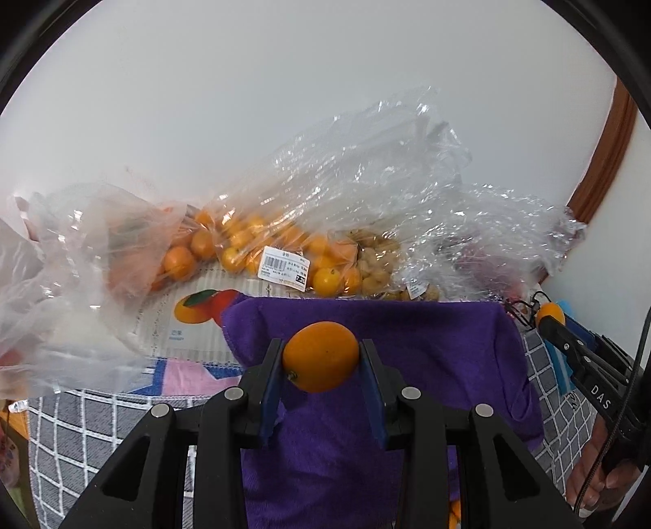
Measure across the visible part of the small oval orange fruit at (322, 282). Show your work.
True span: about 3.2 cm
Endpoints: (312, 282), (342, 282)
Apparent span = 342 - 312 = 30 px
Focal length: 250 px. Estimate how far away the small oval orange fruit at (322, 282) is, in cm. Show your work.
Distance from the camera = focal length * true span / apparent span = 250 * 3.2 / 30 = 26.7 cm
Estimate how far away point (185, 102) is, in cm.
19.3
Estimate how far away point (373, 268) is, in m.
0.288
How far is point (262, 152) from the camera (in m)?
0.261
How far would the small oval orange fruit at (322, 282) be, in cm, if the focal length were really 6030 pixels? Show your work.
Distance from the camera = focal length * true span / apparent span = 6030 * 3.2 / 30 = 643.2 cm
